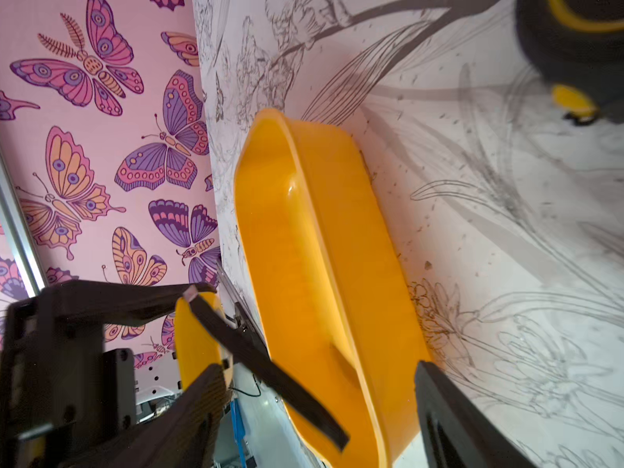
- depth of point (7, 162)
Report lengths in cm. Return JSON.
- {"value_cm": 53.9}
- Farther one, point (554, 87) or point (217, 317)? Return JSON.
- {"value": "point (217, 317)"}
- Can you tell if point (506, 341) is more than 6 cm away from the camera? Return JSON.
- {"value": true}
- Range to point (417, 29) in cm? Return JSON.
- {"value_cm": 14.6}
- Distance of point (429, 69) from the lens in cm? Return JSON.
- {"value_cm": 14.4}
